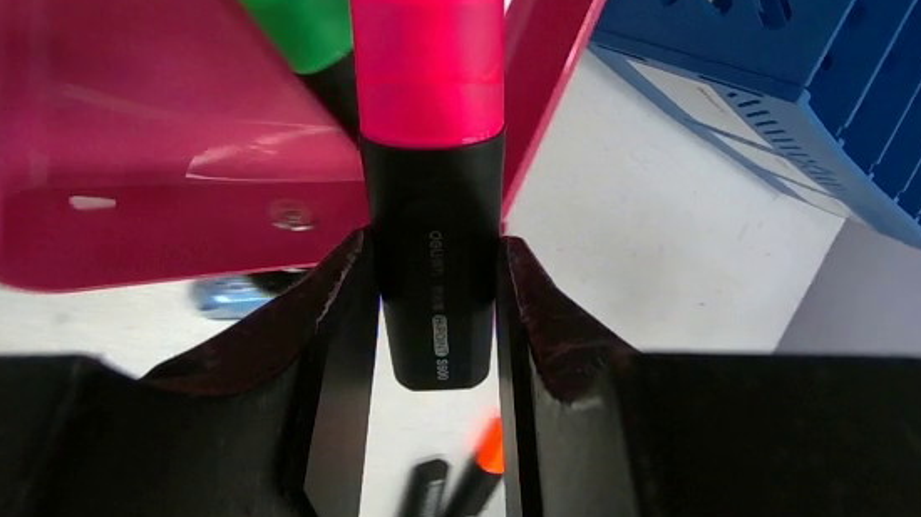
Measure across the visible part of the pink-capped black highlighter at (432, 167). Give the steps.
Real span ≈ 2.5 cm
Opposite edges: (366, 173), (501, 162)
Span in pixels = √((501 - 366)² + (173 - 162)²) = 135 px
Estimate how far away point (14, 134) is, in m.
0.177
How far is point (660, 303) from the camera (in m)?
0.505
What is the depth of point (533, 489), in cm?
7.3
